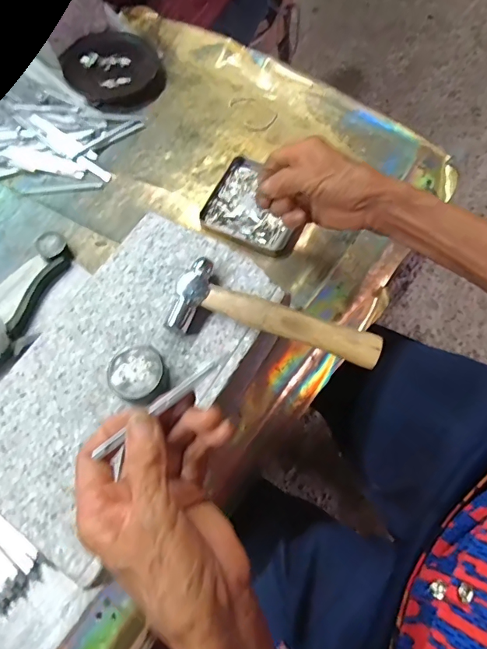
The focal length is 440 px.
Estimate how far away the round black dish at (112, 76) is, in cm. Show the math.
Endpoints: (61, 70), (165, 70)
Actual span ≈ 13.2 cm
Apparent span = 165 - 61 = 104 px
Depth = focal length · actual span / apparent span = 440 · 13.2 / 104 = 55.8 cm
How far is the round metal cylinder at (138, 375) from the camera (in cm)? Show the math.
Endpoints: (106, 375), (169, 375)
Actual span ≈ 4.3 cm
Apparent span = 169 - 106 = 63 px
Depth = focal length · actual span / apparent span = 440 · 4.3 / 63 = 30.0 cm
